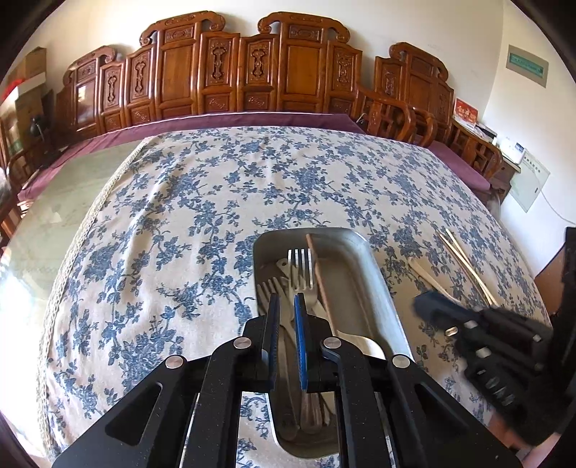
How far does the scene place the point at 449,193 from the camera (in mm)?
459

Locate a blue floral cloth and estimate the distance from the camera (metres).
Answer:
(216,202), 0.330 metres

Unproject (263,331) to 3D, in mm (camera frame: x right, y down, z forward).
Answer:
(-10, 38, 92)

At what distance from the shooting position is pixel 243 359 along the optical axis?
0.075 meters

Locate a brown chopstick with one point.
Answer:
(322, 286)

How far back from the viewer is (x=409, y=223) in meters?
0.349

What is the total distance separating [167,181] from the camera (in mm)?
357

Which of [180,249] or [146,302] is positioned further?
[180,249]

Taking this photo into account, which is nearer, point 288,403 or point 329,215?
point 288,403

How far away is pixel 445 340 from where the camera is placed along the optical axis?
20.9cm

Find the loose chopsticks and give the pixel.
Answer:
[464, 259]

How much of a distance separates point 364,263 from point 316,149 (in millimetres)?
361

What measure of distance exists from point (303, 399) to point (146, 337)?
171 millimetres

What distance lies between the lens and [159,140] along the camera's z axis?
49.1 centimetres

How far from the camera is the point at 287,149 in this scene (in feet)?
1.567

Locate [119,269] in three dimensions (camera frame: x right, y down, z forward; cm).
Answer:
(-22.3, 3.2, 23.1)

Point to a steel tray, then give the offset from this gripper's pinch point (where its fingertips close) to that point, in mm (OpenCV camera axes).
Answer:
(374, 284), offset (89, 6, 82)

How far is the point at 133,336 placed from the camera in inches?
7.13

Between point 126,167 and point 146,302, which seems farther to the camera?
point 126,167

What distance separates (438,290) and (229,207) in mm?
330

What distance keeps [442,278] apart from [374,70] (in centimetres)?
135.1
